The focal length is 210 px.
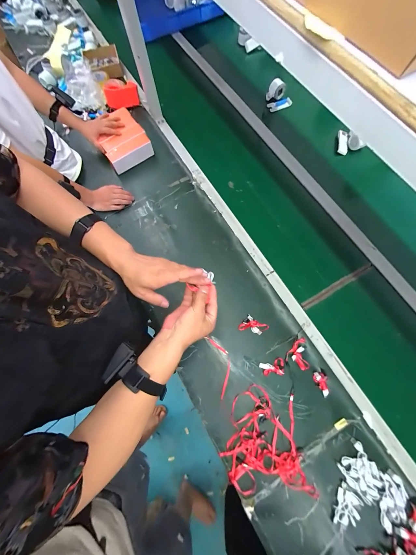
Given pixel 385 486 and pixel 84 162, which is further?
pixel 84 162

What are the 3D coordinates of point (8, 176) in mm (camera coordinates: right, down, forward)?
(-307, -155, 330)

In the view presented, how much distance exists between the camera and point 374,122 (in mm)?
261

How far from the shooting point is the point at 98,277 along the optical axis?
14.85 inches

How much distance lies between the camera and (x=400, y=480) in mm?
560

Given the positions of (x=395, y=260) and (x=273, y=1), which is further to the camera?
(x=395, y=260)

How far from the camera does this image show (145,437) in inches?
48.48

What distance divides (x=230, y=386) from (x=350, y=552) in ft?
1.527

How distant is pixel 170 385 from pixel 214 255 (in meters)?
0.901

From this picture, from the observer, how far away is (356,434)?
59.5 cm

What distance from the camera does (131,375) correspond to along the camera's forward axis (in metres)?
0.357

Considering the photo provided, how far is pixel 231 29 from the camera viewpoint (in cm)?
106.5

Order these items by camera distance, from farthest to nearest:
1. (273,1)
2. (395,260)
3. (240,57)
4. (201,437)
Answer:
(201,437)
(240,57)
(395,260)
(273,1)

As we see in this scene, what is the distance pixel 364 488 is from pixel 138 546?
0.597 metres

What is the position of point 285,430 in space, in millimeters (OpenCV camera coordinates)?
(218, 432, 605)

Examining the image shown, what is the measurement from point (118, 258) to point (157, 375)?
0.731ft

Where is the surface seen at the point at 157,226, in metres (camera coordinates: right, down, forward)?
(-0.191, -0.195, 0.814)

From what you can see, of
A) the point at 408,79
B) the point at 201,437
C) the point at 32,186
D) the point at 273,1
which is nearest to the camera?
the point at 408,79

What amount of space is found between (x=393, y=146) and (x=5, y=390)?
48.8 centimetres

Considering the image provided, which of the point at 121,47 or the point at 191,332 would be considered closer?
the point at 191,332

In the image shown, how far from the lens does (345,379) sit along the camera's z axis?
24.81 inches

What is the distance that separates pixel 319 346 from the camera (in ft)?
2.181

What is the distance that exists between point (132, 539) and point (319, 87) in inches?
38.88
